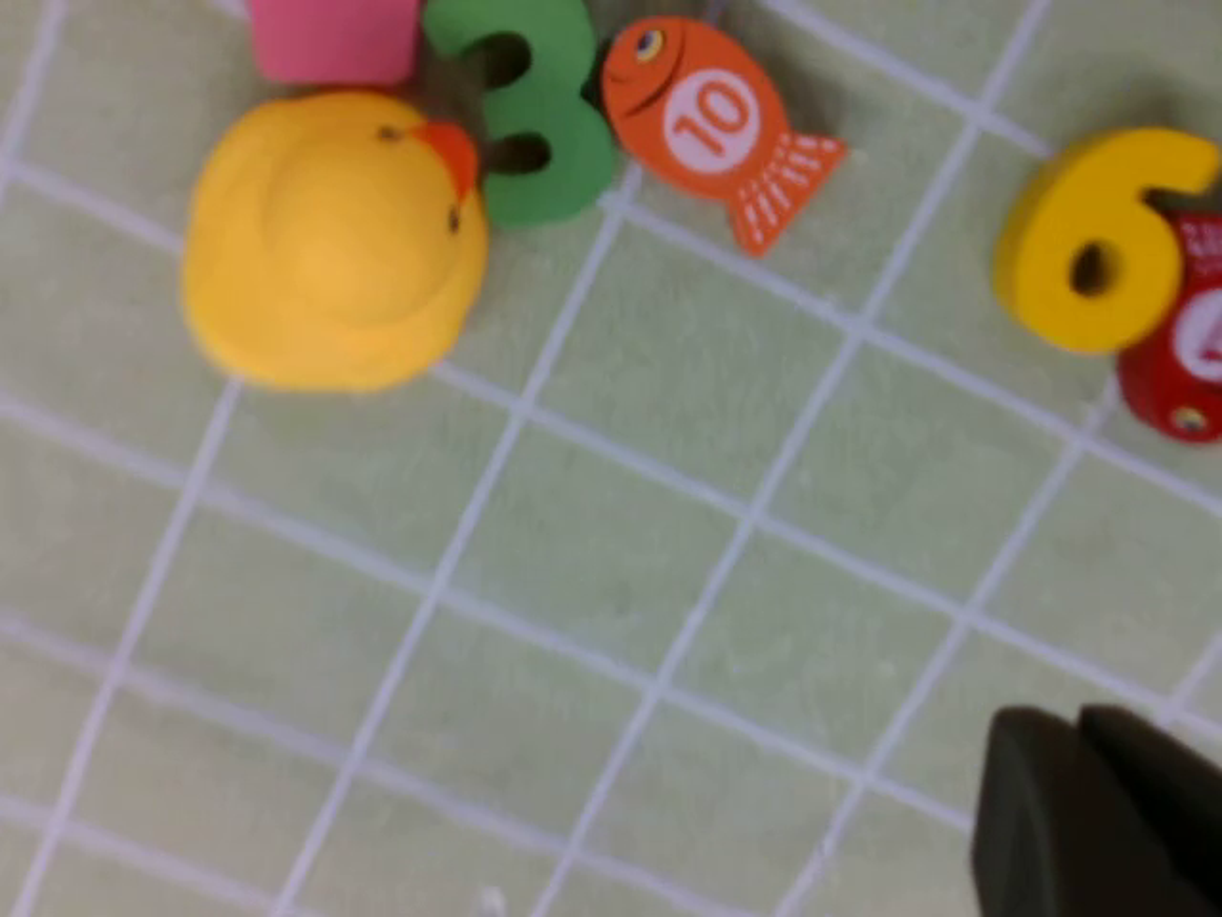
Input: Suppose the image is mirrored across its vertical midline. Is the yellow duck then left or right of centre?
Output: Right
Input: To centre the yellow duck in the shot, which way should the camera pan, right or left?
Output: Left
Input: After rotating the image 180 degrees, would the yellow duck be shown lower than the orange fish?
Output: No
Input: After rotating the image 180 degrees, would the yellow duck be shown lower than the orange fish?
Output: No
